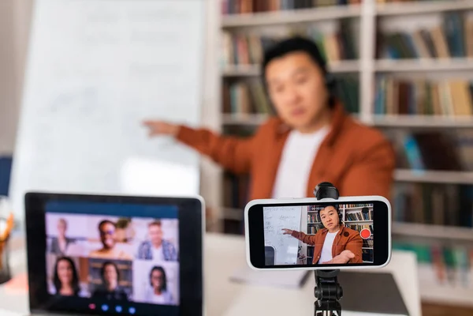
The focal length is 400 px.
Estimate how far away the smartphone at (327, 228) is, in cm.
59.7
